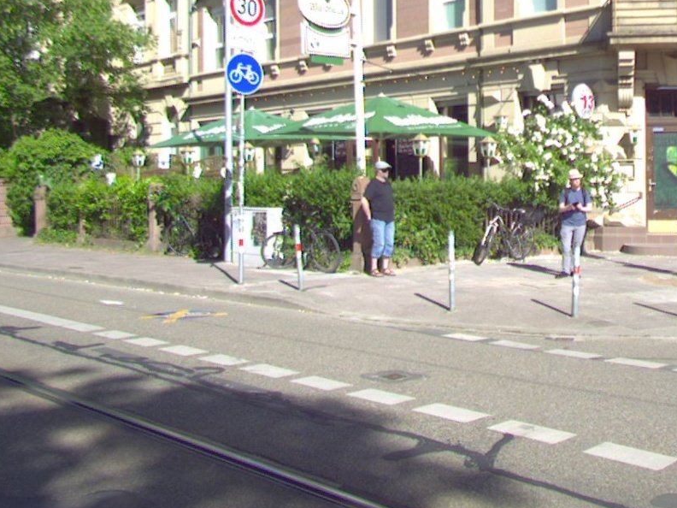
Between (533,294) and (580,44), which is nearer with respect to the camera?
(533,294)

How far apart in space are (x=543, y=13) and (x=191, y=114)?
14.7 m

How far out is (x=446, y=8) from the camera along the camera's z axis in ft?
68.4

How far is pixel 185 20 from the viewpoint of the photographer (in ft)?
98.8

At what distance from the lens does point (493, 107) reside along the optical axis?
63.3ft

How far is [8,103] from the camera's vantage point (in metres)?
27.5

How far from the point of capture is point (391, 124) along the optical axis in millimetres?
17701

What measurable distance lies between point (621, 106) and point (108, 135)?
2261 cm

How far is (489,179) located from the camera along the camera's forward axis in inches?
643

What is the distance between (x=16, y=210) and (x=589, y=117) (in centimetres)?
1745

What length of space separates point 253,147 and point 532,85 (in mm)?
8093

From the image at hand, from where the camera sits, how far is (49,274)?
17190 millimetres

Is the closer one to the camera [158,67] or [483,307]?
[483,307]

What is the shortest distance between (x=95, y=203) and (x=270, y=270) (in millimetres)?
7927

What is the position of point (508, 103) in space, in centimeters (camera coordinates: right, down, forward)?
(384, -330, 1893)

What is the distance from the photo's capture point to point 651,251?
16348mm

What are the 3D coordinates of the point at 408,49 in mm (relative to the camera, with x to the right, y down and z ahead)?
(1781, -5102, 21639)

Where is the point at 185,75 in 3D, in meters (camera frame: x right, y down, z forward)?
(-5.11, -5.97, 30.24)

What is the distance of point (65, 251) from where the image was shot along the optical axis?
2285cm

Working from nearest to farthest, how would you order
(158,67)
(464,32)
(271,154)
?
(464,32), (271,154), (158,67)

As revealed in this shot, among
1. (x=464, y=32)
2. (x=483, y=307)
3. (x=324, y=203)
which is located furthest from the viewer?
(x=464, y=32)

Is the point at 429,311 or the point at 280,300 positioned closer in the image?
the point at 429,311

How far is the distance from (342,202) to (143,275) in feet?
12.9
